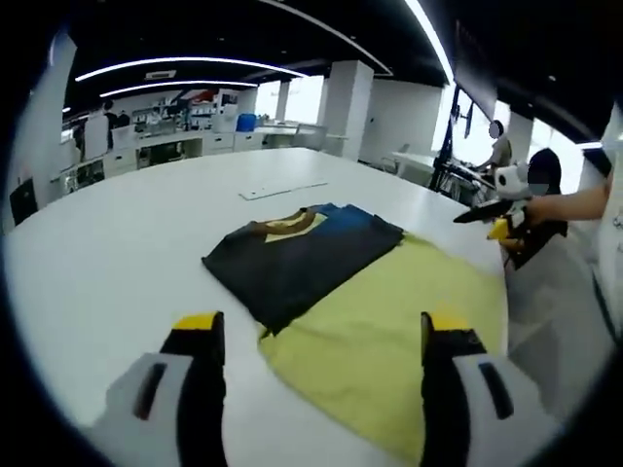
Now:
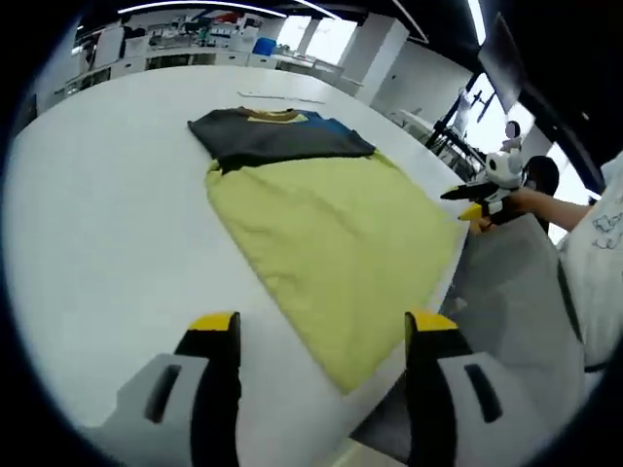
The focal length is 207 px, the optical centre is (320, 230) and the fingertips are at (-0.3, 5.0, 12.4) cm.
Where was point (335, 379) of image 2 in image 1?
out of view
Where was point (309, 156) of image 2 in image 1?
[349, 275]
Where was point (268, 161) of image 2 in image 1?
[313, 301]
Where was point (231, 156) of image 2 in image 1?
[278, 314]
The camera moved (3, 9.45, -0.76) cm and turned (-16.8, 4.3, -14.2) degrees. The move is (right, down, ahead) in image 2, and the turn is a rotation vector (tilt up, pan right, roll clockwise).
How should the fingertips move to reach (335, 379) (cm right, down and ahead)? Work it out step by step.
Same point in image 1: out of view, so can't triangulate
Estimated depth ≈ 12.0 cm
Right of the camera ≈ 1.1 cm
Down from the camera ≈ 10.7 cm
From the fingertips = (right, down, depth) - fingertips = (1.1, 10.7, 12.0) - (-0.3, 5.0, 12.4) = (1.4, 5.7, -0.4) cm
Between the fingers? no
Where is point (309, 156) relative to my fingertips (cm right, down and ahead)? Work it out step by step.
Same point in image 1: (349, 275)
Lens distortion: too large to triangulate
Estimated depth ≈ 29.1 cm
Right of the camera ≈ -1.7 cm
Down from the camera ≈ -11.0 cm
From the fingertips = (right, down, depth) - fingertips = (-1.7, -11.0, 29.1) - (-0.3, 5.0, 12.4) = (-1.4, -16.0, 16.7) cm
Between the fingers? no
